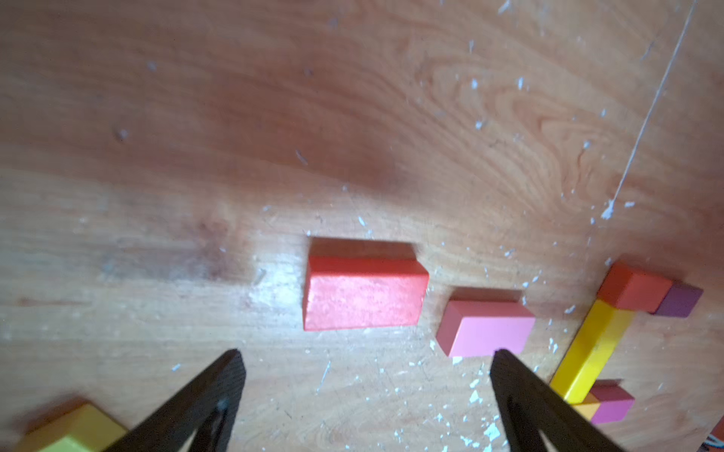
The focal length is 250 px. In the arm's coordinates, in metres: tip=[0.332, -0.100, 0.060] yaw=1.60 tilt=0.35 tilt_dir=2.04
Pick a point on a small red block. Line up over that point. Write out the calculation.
Small red block: pixel (632, 289)
Where the gripper would land: (347, 313)
Offset right in the image ≈ 0.218 m
Offset up in the image ≈ -0.030 m (measured in the arm's xy plane; from this camera angle, the point appears above the landing spot)
Image right, in the arm's axes = (cos(yaw), sin(yaw)) = (cos(1.60), sin(1.60)) = (-0.029, 1.000)
Image up, in the arm's axes = (-sin(yaw), cos(yaw)) = (-1.000, -0.029)
Move = offset right × image right + offset up × image up = 0.218 × (-0.029, 1.000) + (-0.030) × (-1.000, -0.029) = (0.024, 0.219) m
Goal = tip + move = (0.332, -0.100) + (0.024, 0.219) = (0.356, 0.119) m
Length of the move = √(0.024² + 0.219²) = 0.220 m
Already lined up (within 0.02 m)? 0.220 ≥ 0.02, so no
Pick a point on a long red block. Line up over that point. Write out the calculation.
Long red block: pixel (360, 292)
Where the gripper would land: (347, 313)
Offset right in the image ≈ 0.006 m
Offset up in the image ≈ 0.009 m
Image right, in the arm's axes = (cos(yaw), sin(yaw)) = (cos(1.60), sin(1.60)) = (-0.029, 1.000)
Image up, in the arm's axes = (-sin(yaw), cos(yaw)) = (-1.000, -0.029)
Move = offset right × image right + offset up × image up = 0.006 × (-0.029, 1.000) + 0.009 × (-1.000, -0.029) = (-0.009, 0.006) m
Goal = tip + move = (0.332, -0.100) + (-0.009, 0.006) = (0.323, -0.094) m
Length of the move = √((-0.009)² + 0.006²) = 0.011 m
Already lined up (within 0.02 m)? 0.011 < 0.02, so yes
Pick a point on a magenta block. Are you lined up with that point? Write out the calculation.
Magenta block: pixel (481, 327)
Where the gripper would land: (347, 313)
Offset right in the image ≈ 0.080 m
Offset up in the image ≈ -0.027 m
Image right, in the arm's axes = (cos(yaw), sin(yaw)) = (cos(1.60), sin(1.60)) = (-0.029, 1.000)
Image up, in the arm's axes = (-sin(yaw), cos(yaw)) = (-1.000, -0.029)
Move = offset right × image right + offset up × image up = 0.080 × (-0.029, 1.000) + (-0.027) × (-1.000, -0.029) = (0.025, 0.081) m
Goal = tip + move = (0.332, -0.100) + (0.025, 0.081) = (0.357, -0.019) m
Length of the move = √(0.025² + 0.081²) = 0.085 m
Lined up (within 0.02 m)? 0.085 ≥ 0.02, so no
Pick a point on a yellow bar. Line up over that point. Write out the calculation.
Yellow bar: pixel (607, 322)
Where the gripper would land: (347, 313)
Offset right in the image ≈ 0.204 m
Offset up in the image ≈ -0.057 m
Image right, in the arm's axes = (cos(yaw), sin(yaw)) = (cos(1.60), sin(1.60)) = (-0.029, 1.000)
Image up, in the arm's axes = (-sin(yaw), cos(yaw)) = (-1.000, -0.029)
Move = offset right × image right + offset up × image up = 0.204 × (-0.029, 1.000) + (-0.057) × (-1.000, -0.029) = (0.051, 0.206) m
Goal = tip + move = (0.332, -0.100) + (0.051, 0.206) = (0.383, 0.106) m
Length of the move = √(0.051² + 0.206²) = 0.212 m
Already lined up (within 0.02 m)? 0.212 ≥ 0.02, so no
